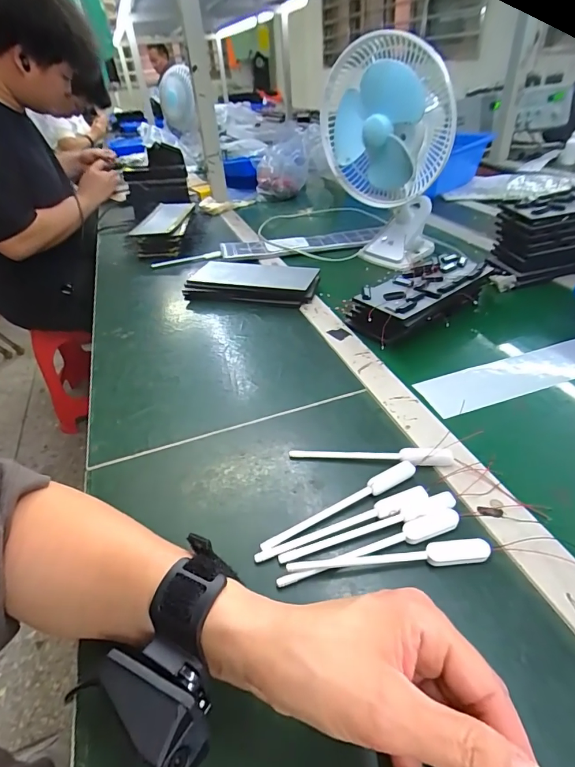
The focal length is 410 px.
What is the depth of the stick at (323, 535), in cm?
32.1
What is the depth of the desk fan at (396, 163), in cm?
67.3
